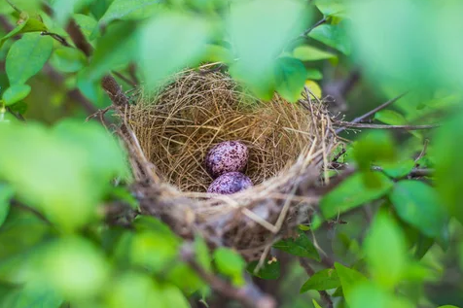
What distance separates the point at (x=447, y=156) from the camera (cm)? Approx. 23.0 cm.
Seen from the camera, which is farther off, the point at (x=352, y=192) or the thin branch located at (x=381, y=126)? The thin branch located at (x=381, y=126).
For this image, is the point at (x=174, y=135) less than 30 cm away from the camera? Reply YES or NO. NO.
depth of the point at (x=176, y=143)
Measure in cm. Approx. 45.3 cm.
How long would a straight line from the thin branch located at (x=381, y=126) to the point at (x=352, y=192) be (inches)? Approx. 3.5 in.
